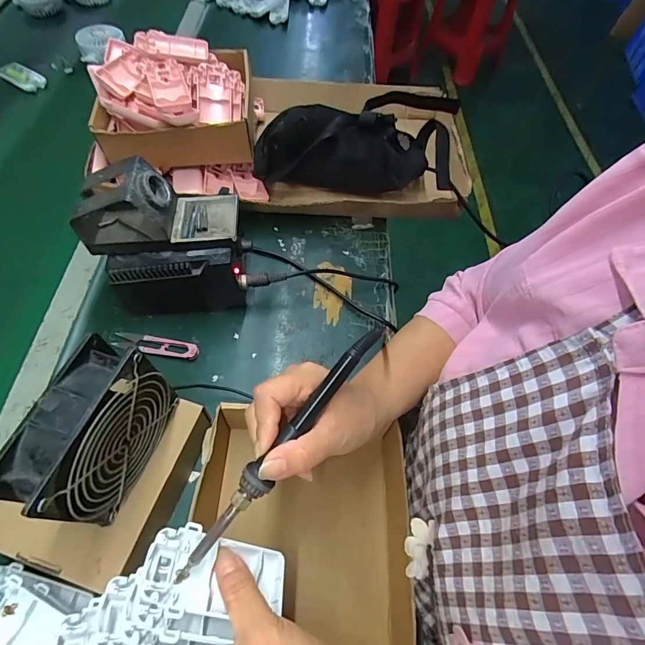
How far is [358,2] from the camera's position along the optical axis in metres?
1.005

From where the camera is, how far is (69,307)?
19.45 inches

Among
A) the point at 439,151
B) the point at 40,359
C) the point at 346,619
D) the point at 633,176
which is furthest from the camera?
the point at 439,151

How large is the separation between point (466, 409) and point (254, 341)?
283mm

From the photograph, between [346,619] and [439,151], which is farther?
[439,151]

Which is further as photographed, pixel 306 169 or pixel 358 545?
pixel 306 169

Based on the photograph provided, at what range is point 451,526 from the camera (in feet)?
0.880

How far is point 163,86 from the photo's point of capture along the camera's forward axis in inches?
20.92

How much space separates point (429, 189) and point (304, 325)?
1.062ft

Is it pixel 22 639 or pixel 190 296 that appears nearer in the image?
pixel 22 639

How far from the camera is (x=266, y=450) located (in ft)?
0.881

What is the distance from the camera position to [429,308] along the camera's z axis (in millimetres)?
420

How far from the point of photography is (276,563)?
0.290 m

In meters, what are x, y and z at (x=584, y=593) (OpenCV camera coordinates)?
(0.125, 0.129, 0.189)

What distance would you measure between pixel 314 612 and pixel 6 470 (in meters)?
0.270

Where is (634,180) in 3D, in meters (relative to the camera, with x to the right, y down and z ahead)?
(0.190, -0.086, 0.240)

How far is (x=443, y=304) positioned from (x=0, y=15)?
47.24 inches

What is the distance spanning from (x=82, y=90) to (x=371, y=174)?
64.0 cm

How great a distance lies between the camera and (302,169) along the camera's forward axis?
0.592m

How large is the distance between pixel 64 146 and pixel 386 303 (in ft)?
2.342

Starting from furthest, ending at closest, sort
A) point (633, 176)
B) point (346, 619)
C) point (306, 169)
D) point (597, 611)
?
point (306, 169) → point (346, 619) → point (633, 176) → point (597, 611)

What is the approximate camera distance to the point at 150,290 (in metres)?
0.482

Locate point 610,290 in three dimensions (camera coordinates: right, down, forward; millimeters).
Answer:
(167, -18, 230)
